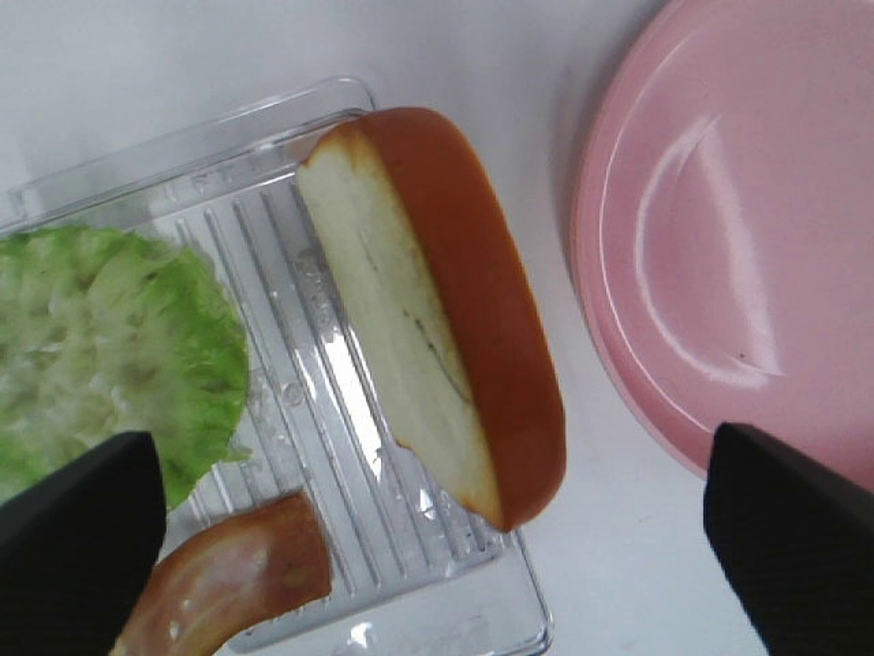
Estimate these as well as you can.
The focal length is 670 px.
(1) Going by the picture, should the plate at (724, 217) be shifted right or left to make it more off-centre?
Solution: right
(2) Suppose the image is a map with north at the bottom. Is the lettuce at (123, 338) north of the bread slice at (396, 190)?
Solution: yes
